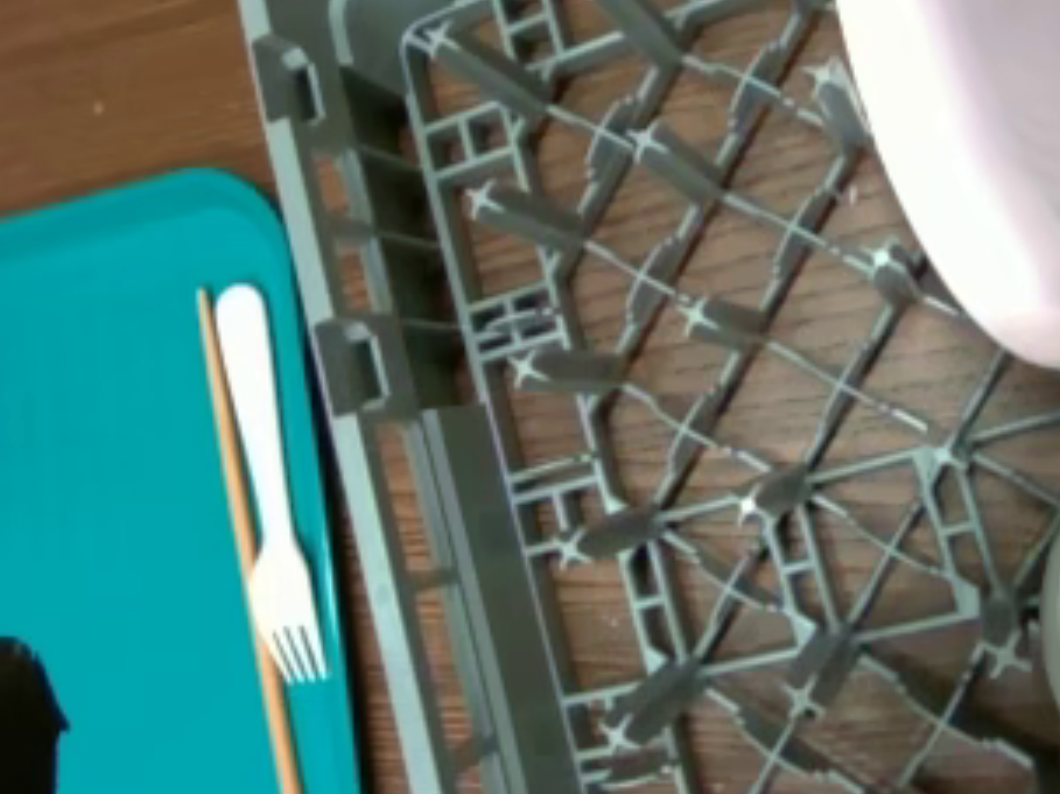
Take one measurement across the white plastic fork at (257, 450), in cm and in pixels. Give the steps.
Real span ≈ 15.6 cm
Endpoints: (231, 289), (296, 679)
Span in the image = sqrt((296 - 231)^2 + (679 - 289)^2) = 395 px
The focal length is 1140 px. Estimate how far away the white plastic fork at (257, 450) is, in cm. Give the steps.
Distance from the camera = focal length * real span / span in the image = 1140 * 15.6 / 395 = 45.0 cm
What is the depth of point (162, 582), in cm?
46.7
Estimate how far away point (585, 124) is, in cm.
41.3
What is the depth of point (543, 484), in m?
0.408
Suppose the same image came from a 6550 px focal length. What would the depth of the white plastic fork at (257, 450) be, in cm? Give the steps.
Distance from the camera = focal length * real span / span in the image = 6550 * 15.6 / 395 = 258.7 cm
